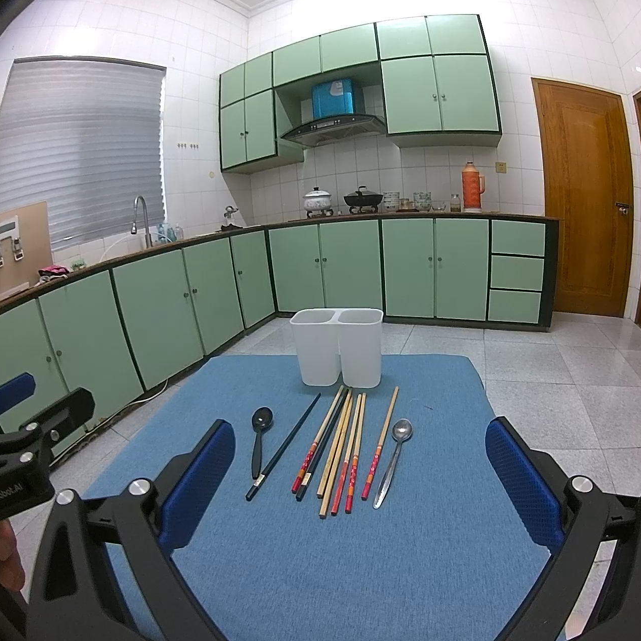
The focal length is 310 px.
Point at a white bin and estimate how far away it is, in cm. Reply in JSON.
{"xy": [359, 326], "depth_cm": 47.1}
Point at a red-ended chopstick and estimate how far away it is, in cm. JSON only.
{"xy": [365, 494], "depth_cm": 30.6}
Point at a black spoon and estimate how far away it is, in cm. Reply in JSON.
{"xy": [261, 419], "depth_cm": 42.9}
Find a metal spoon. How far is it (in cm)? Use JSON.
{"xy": [401, 433], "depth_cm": 39.8}
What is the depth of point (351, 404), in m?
0.473
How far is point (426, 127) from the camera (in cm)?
170.4
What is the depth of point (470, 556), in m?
0.219
